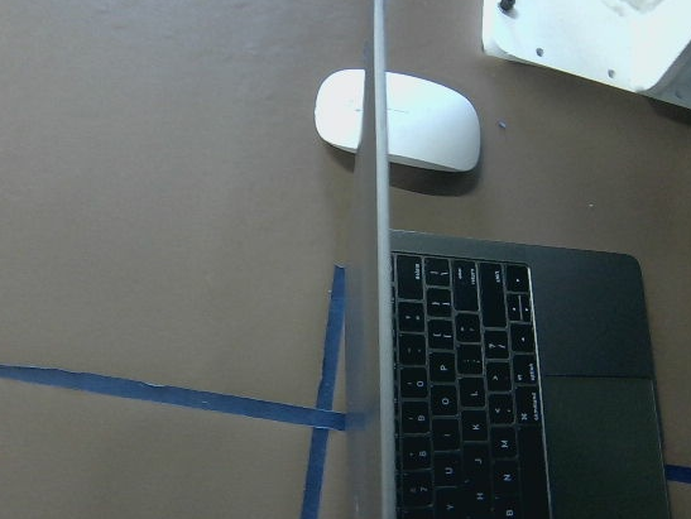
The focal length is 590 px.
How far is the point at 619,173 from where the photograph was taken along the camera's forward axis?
1.408ft

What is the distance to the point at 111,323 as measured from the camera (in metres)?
0.318

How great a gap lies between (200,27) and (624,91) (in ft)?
1.021

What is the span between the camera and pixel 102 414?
12.04 inches

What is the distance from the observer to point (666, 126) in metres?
0.449

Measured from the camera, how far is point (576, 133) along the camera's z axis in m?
0.429

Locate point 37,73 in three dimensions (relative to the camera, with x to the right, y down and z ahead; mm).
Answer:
(-181, -109, 343)

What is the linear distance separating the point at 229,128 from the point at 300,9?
10.3 cm

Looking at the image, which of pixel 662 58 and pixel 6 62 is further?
pixel 662 58

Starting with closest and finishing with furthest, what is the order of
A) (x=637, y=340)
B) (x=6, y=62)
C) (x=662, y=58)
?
(x=6, y=62) → (x=637, y=340) → (x=662, y=58)

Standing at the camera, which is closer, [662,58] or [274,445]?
[274,445]

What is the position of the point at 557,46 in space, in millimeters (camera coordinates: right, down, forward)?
(152, -153, 428)

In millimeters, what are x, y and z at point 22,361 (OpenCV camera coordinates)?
(-169, 53, 302)

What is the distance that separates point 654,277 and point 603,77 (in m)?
0.149

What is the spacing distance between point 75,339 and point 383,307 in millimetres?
217

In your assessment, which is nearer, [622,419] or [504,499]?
[504,499]

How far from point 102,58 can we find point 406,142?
191mm

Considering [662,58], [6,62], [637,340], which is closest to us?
[6,62]

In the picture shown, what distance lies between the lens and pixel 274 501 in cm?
31.6

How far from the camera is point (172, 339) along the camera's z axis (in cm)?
32.5

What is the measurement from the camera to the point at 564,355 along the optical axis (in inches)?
14.24

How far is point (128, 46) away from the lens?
362mm

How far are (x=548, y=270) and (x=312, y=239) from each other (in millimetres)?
152
